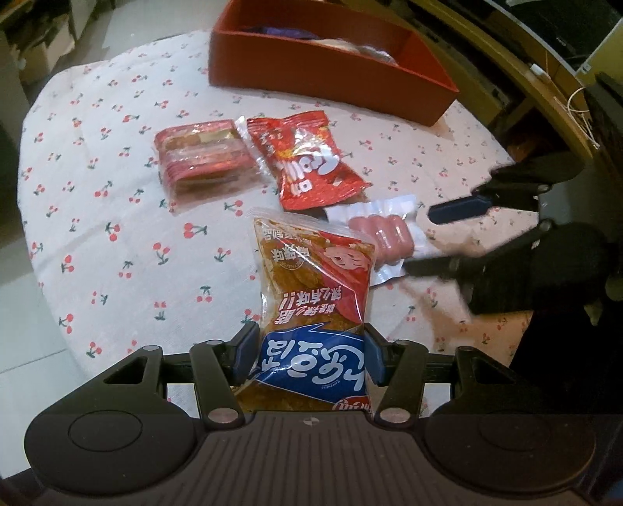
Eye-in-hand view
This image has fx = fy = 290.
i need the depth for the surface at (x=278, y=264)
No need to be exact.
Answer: The camera is 15 cm from the surface at (x=278, y=264).
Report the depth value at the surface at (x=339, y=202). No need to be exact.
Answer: Somewhere near 24 cm.
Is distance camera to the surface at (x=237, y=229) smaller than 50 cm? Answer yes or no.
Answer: yes
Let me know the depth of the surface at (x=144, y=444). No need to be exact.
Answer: I'd say 4 cm.
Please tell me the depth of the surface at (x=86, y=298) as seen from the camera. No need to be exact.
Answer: Maybe 16 cm.
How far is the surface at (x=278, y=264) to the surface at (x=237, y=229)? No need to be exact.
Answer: Straight line: 7 cm.
